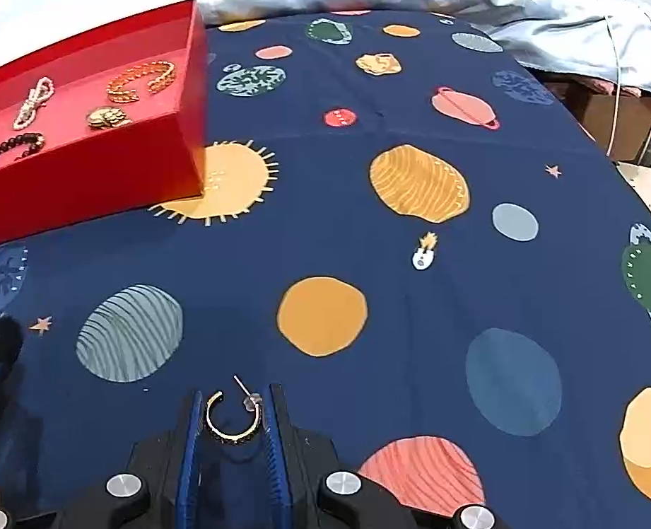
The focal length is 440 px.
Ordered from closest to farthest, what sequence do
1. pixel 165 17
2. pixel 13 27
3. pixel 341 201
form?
pixel 341 201, pixel 165 17, pixel 13 27

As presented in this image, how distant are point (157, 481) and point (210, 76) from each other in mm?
308

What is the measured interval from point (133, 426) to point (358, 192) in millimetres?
146

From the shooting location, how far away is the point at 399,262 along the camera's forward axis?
0.604ft

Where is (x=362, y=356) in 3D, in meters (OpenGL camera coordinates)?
(0.014, -0.033, -0.157)

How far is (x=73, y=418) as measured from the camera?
0.14 metres

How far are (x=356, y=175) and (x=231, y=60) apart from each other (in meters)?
0.19

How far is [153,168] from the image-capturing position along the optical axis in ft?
0.65

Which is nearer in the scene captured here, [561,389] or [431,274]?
[561,389]

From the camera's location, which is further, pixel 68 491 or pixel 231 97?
pixel 231 97

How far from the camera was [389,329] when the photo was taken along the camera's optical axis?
16.3 cm

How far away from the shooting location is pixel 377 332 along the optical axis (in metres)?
0.16

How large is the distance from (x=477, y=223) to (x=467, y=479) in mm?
115

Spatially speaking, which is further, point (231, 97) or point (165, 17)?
point (165, 17)

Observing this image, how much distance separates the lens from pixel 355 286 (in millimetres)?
177

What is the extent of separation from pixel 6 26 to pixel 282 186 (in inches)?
24.70

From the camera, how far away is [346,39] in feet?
1.14

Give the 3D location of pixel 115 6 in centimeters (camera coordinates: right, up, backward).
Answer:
(-22.9, 31.4, -41.2)

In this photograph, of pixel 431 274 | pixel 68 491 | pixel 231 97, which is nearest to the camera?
pixel 68 491

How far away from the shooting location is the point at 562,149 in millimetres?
238

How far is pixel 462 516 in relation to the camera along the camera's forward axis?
2.77 inches

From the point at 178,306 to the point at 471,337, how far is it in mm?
118

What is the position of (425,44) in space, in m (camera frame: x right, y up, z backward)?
(0.094, 0.187, -0.340)
